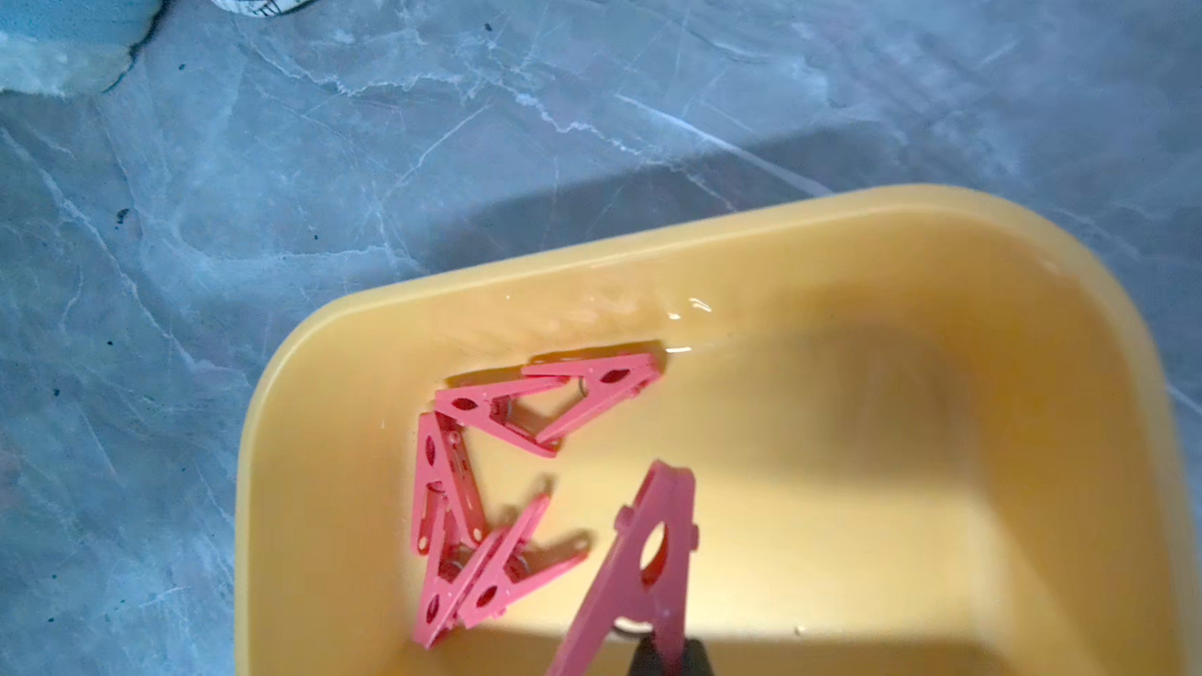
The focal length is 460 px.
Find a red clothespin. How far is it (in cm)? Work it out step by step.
Pixel: (445, 479)
Opposite edges: (415, 483), (475, 483)
Apparent size = 475 - 415 = 60 px
True size ≈ 2.4 cm
Distance = focal length * true size / apparent size = 460 * 2.4 / 60 = 18.4 cm
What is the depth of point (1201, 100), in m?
0.148
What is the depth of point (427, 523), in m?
0.192
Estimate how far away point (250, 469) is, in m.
0.138
